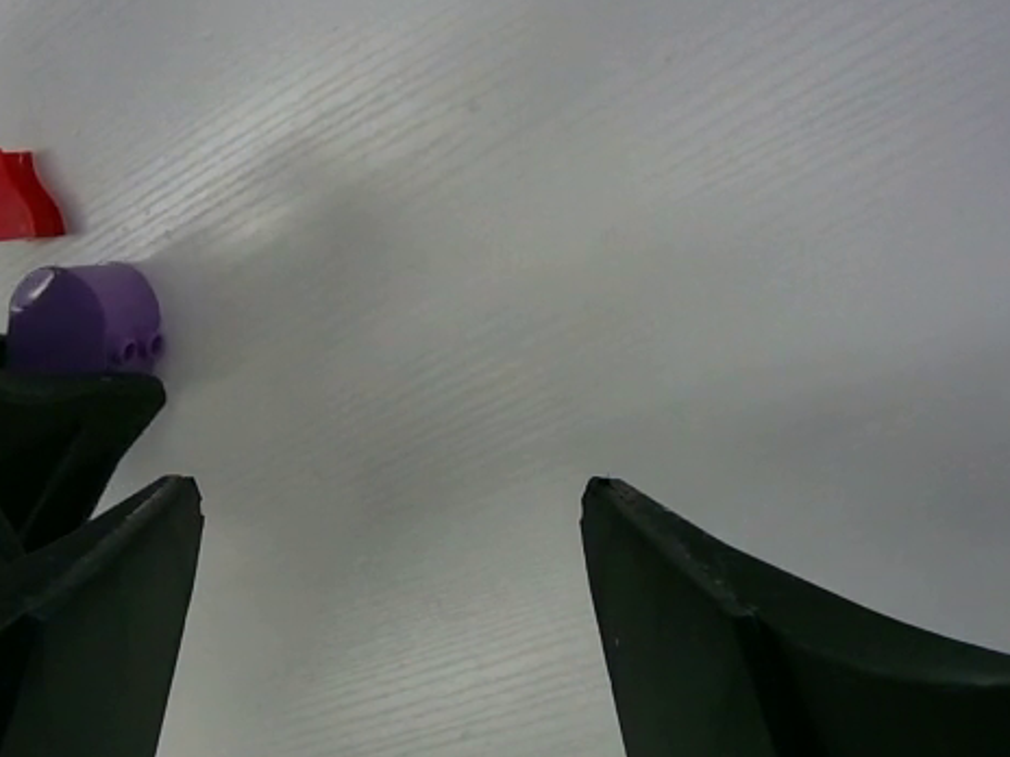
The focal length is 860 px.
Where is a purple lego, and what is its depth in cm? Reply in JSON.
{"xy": [92, 316], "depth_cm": 26.9}
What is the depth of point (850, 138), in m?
0.222
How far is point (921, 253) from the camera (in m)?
0.221
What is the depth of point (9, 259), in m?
0.317
